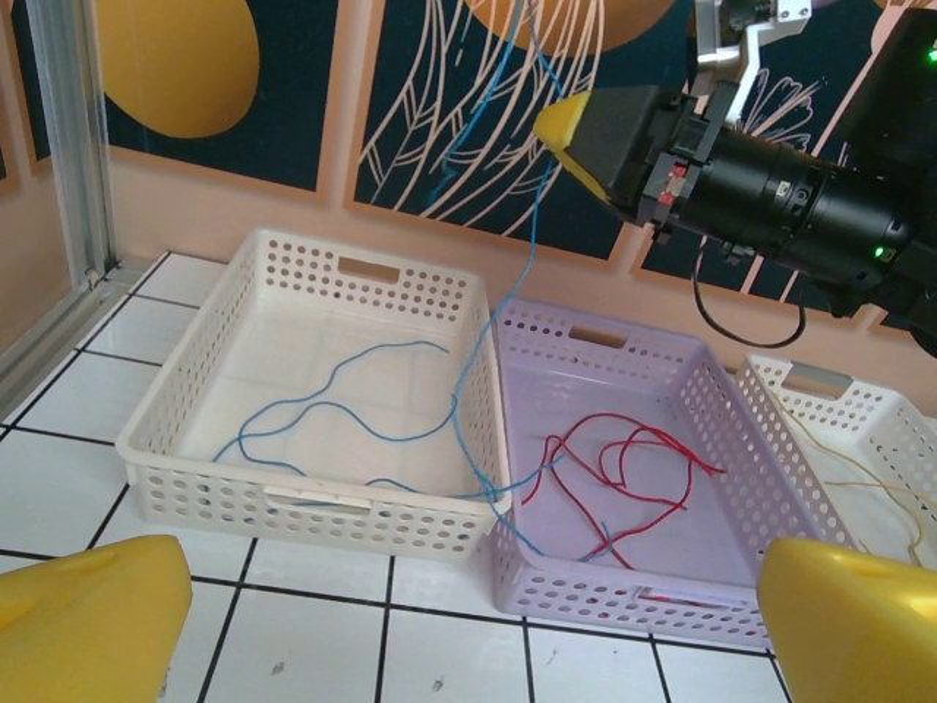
To fix the centring error on the white basket at (x=308, y=506), should the camera be rotated left or right? left
If this photo were printed as a transparency, would the white basket at (x=308, y=506) appear on the right or left when viewed face-down? right
